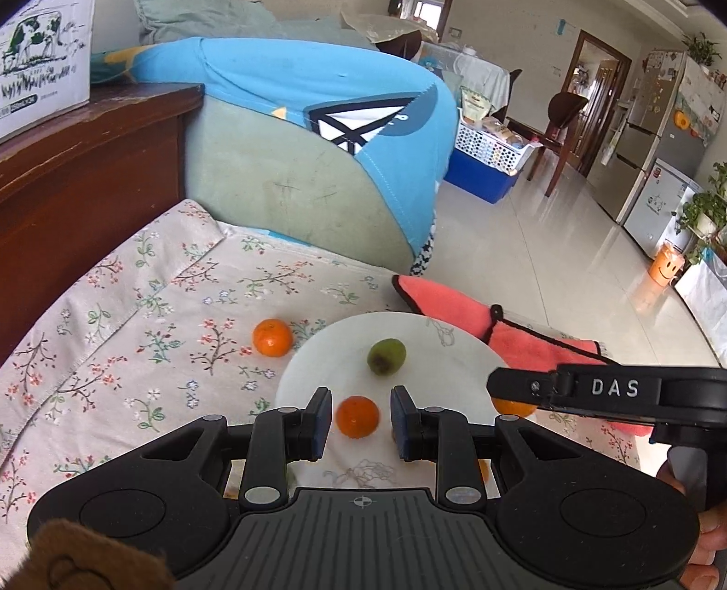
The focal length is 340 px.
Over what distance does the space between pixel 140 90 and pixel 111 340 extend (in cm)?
27.0

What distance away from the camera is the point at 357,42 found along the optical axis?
4.365ft

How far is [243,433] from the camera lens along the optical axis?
0.301ft

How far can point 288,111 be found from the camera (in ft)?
1.058

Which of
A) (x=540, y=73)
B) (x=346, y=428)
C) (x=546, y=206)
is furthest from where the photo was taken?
(x=540, y=73)

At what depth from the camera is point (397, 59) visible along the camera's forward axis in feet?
0.962

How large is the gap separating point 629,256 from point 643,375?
244.5cm

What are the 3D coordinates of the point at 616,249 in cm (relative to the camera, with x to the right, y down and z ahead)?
(167.6, -32.7, 181.8)

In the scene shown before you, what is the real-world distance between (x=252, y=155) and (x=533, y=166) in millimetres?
2583

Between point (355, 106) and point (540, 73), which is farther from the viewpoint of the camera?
point (540, 73)

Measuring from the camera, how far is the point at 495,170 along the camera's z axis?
1544mm

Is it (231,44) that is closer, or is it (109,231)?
(109,231)

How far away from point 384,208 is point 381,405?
0.216 meters

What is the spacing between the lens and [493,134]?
1.447 m

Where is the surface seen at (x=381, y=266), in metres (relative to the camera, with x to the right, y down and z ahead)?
(0.022, -0.035, 0.416)

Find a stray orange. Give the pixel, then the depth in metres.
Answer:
(272, 338), 0.261 metres

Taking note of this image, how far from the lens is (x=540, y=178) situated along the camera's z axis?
2.354 meters

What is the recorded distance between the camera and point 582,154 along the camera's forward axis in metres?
3.764
